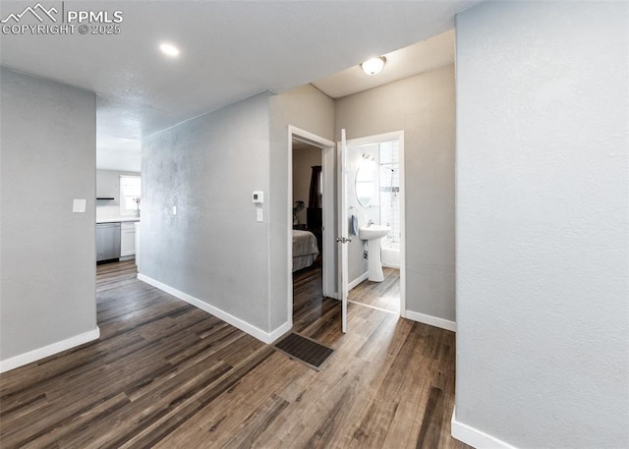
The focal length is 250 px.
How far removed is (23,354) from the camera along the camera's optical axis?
6.76 feet

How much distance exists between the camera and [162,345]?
2361 mm

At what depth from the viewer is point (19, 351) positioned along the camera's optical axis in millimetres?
2049

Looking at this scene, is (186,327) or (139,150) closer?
(186,327)

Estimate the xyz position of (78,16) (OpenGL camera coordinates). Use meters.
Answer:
(-1.37, 1.21, -1.44)

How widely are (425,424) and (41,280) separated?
10.4ft

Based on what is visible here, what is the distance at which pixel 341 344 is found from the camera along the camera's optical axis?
235 centimetres

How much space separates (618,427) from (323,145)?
3007 mm

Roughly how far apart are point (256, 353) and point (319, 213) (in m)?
4.18

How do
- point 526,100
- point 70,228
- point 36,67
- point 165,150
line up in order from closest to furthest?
1. point 526,100
2. point 36,67
3. point 70,228
4. point 165,150

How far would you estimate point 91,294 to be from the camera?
2.45m

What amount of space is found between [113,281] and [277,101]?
4.08 meters

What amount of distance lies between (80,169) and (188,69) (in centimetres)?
143

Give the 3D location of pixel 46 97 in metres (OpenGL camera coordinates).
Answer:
(-2.29, 1.09, -2.13)

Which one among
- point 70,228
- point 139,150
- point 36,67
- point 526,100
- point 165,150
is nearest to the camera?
point 526,100

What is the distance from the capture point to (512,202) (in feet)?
4.00

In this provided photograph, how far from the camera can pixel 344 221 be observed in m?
2.58

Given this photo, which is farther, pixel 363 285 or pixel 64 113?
pixel 363 285

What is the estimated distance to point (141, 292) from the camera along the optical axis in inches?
145

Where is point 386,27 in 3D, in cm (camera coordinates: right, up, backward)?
(43, 117, -148)

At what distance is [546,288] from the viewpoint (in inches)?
45.6

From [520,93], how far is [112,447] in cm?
280

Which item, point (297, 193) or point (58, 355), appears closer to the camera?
point (58, 355)
